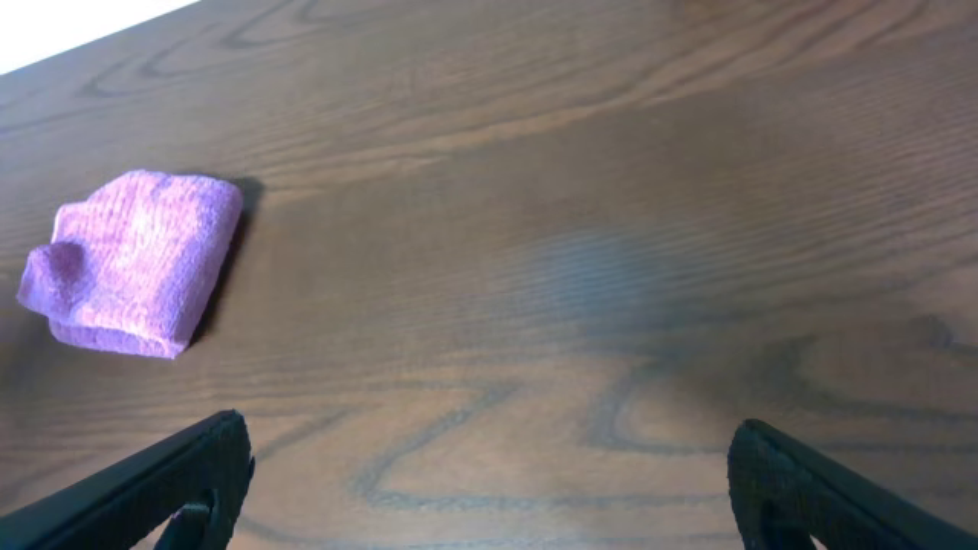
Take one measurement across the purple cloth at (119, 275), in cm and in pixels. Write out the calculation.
True span ≈ 14.5 cm
Edge pixels: (94, 349), (156, 173)
Apparent span = √((156 - 94)² + (349 - 173)²) = 187 px
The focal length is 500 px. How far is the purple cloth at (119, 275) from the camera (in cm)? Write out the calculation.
Depth = focal length × true span / apparent span = 500 × 14.5 / 187 = 38.8 cm
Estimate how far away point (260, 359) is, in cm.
34.8
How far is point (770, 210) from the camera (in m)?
0.295
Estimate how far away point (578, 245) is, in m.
0.319
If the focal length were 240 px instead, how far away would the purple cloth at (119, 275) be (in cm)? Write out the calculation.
Depth = focal length × true span / apparent span = 240 × 14.5 / 187 = 18.6 cm
